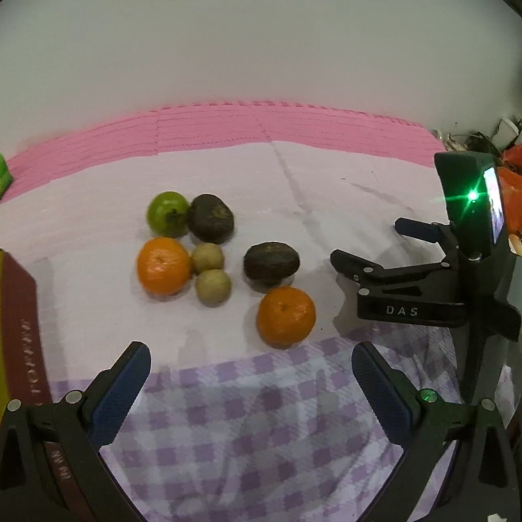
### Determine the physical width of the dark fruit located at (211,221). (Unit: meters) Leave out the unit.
0.042

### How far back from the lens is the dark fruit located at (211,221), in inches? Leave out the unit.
7.3

